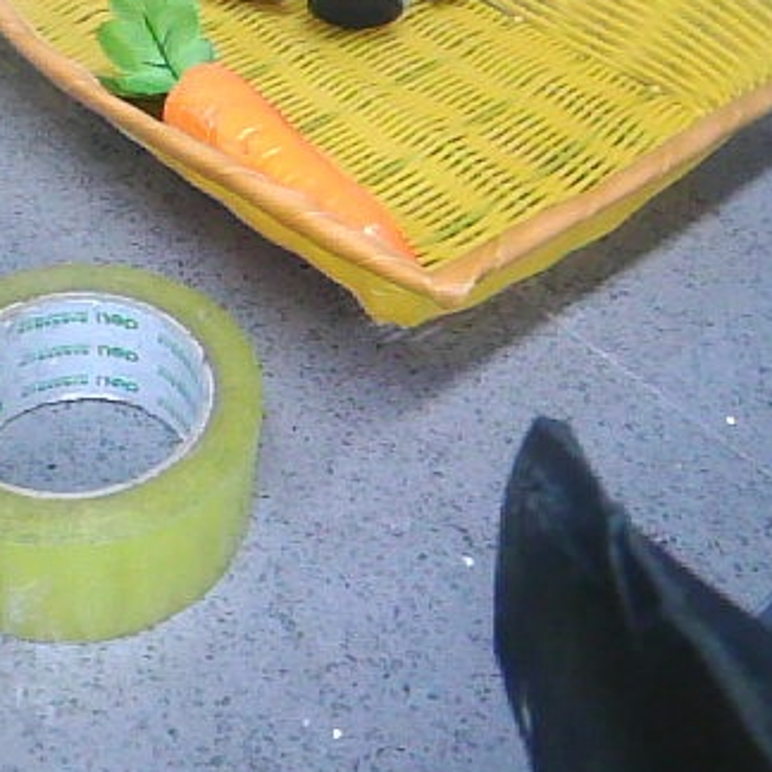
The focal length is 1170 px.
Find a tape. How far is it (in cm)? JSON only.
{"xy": [44, 565], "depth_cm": 30.8}
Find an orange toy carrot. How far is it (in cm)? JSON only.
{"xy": [156, 41], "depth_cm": 49.2}
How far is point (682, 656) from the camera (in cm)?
8.3
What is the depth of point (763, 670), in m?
0.08
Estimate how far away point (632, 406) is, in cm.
41.4
